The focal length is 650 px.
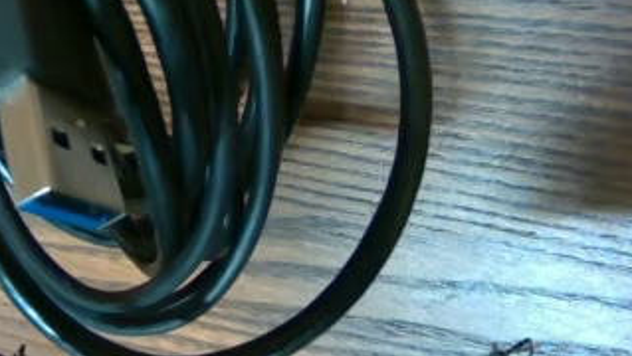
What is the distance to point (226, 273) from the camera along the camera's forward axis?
0.113 m

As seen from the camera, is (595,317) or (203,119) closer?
(203,119)

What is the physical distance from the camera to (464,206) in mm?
125

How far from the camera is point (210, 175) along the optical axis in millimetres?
104

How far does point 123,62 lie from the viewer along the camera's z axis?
97 millimetres

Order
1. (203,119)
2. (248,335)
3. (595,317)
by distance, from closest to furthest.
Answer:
(203,119) → (595,317) → (248,335)

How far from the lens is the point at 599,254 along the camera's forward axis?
0.118m

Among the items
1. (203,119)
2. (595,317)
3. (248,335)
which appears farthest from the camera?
(248,335)

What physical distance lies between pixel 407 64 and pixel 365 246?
31mm

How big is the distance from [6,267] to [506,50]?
0.094 meters

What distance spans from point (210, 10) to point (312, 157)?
4.4cm

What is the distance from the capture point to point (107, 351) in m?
0.109

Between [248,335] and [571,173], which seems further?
[248,335]

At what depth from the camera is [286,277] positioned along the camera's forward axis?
151 millimetres

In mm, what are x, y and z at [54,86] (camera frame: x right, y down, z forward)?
(-38, -13, 91)

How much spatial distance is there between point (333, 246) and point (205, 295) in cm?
3.7

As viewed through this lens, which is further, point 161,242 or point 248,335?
point 248,335

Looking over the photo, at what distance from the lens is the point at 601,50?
0.341 feet

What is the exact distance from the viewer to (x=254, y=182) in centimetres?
10.9

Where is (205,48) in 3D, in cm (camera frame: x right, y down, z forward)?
(-1.8, -2.0, 10.0)

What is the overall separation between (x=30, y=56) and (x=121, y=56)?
0.014 metres

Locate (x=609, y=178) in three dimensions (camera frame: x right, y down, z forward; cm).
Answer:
(4.9, 0.0, 11.2)

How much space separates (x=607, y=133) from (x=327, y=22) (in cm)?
5.2
